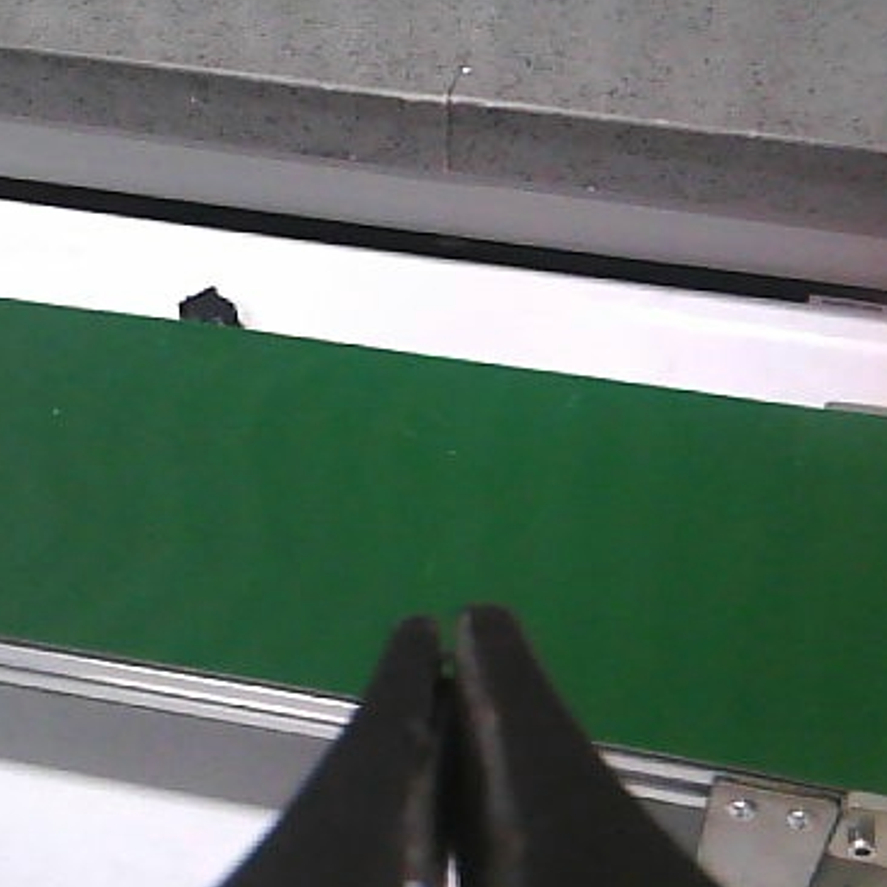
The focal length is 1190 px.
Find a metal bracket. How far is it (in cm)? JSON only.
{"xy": [764, 830], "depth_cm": 32.3}
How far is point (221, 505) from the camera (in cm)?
38.3
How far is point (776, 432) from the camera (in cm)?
40.8
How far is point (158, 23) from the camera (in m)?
0.573
